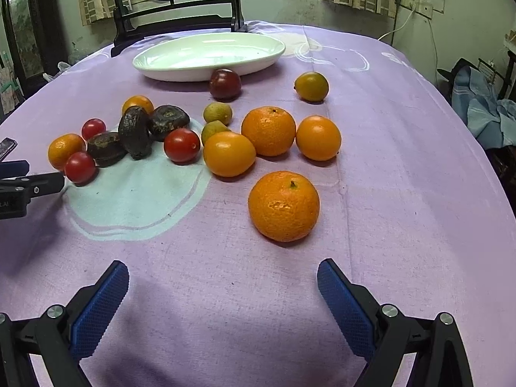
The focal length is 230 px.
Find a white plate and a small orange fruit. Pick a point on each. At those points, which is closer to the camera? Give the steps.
White plate: at (183, 59), depth ≈ 37.9 cm
Small orange fruit: at (283, 199), depth ≈ 12.6 cm
Depths: 12.6 < 37.9
Closer: small orange fruit
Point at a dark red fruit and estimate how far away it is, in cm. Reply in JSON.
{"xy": [226, 85], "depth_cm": 24.9}
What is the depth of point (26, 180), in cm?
13.0
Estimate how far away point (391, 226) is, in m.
0.14
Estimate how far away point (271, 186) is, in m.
0.13
